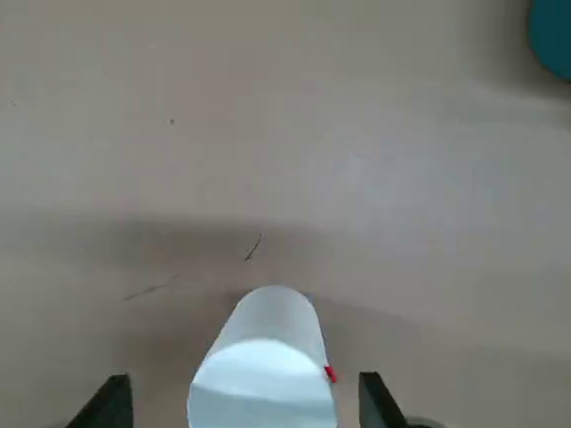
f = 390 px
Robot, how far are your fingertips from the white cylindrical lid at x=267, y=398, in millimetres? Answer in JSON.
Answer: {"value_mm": 15}
